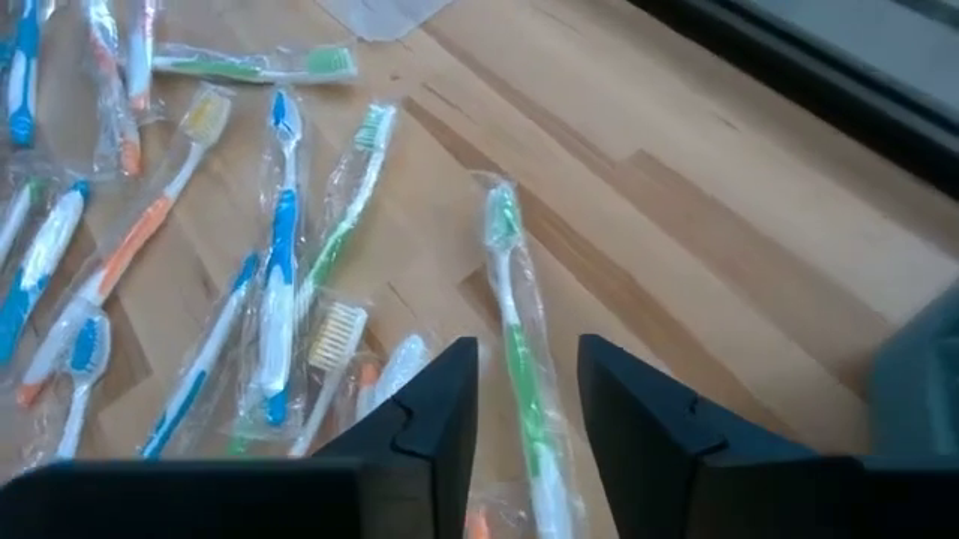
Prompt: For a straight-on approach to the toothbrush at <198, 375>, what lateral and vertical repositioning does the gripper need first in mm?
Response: Left by 138 mm; down by 62 mm.

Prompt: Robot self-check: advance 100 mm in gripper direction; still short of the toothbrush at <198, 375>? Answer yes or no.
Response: No.

